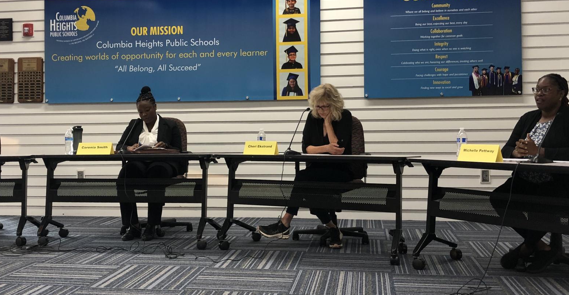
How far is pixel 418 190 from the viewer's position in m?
4.70

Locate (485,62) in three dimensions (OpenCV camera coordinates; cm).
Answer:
(183, -78, 458)

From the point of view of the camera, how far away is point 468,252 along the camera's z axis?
10.7ft

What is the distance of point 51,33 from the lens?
193 inches

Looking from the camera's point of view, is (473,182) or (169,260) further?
(473,182)

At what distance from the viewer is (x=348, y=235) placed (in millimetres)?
3513

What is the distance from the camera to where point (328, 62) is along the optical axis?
473 centimetres

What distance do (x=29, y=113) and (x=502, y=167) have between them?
4452 millimetres

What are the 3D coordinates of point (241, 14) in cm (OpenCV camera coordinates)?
(-42, -129, 474)

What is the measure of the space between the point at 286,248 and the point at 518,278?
1.39 metres

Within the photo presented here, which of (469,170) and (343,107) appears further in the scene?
(469,170)

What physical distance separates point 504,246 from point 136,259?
8.05 ft

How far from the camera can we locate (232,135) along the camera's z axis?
482cm

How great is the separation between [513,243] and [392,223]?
113 centimetres

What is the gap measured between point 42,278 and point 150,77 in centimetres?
265

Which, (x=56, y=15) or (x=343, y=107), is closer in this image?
(x=343, y=107)

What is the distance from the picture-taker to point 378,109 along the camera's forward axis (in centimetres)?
471

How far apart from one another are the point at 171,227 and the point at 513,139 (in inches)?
105

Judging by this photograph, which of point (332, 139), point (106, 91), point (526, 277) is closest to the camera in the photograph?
point (526, 277)

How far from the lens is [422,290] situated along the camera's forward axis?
2388 mm

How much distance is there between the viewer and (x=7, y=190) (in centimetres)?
346

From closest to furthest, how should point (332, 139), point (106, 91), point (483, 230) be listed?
point (332, 139), point (483, 230), point (106, 91)

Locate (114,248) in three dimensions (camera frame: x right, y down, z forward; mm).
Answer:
(-1165, 691, 3342)
